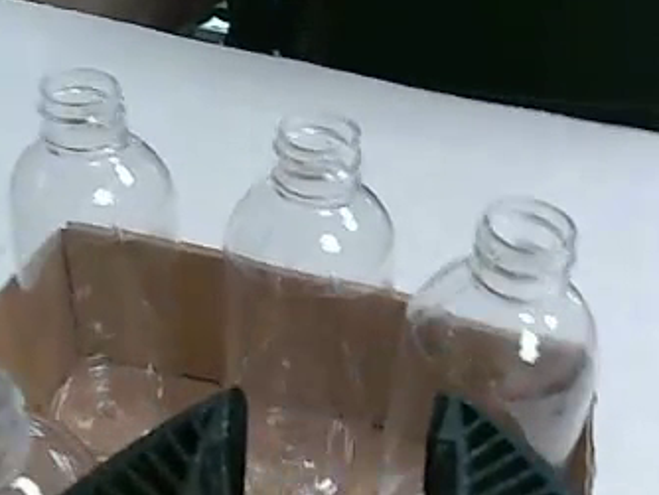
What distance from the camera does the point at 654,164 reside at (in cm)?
44.2

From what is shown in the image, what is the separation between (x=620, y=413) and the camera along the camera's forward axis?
0.303 meters

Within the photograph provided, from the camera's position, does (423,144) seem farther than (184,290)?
Yes

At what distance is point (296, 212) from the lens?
192mm

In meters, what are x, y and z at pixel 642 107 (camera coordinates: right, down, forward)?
(0.205, -0.091, 0.598)

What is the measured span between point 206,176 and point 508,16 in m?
0.280

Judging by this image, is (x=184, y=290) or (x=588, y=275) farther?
(x=588, y=275)

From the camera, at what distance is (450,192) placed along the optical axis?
40.8 cm

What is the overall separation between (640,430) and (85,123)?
20.5 cm

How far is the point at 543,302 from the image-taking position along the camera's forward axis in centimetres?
17.8

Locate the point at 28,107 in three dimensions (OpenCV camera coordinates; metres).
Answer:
(-0.145, -0.067, 0.429)

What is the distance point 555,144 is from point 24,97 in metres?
0.262

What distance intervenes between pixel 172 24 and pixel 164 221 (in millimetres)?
1476

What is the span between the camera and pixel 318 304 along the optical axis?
20.5cm

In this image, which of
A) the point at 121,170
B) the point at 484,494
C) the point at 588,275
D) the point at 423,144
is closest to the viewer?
the point at 484,494

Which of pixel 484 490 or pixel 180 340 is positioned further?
pixel 180 340

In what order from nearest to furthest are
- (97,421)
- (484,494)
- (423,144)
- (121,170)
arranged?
(484,494)
(121,170)
(97,421)
(423,144)

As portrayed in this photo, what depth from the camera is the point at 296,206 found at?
7.51 inches

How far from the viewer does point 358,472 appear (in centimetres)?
26.6

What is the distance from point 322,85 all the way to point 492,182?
0.371ft

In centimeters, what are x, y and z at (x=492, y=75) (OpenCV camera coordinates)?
(11.2, -11.8, 62.4)

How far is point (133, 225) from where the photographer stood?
0.211 meters

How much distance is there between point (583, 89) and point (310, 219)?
1.511 ft
